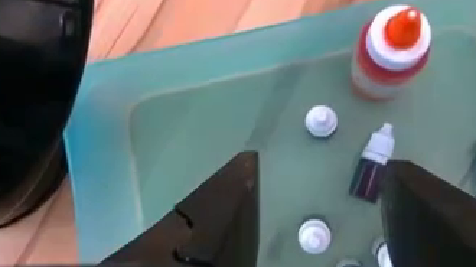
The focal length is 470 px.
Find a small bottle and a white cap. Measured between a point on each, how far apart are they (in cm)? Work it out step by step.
Small bottle: at (395, 39), depth ≈ 20.3 cm
White cap: at (322, 116), depth ≈ 26.0 cm
Gap across the image ≈ 4.5 cm
Depth gap = 26.0 − 20.3 = 5.7 cm
Total distance = √(gap across the image² + depth gap²) = √(4.5² + 5.7²) = 7.3 cm
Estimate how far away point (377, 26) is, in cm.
21.0
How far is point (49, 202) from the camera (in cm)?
30.4
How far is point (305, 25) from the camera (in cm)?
27.6
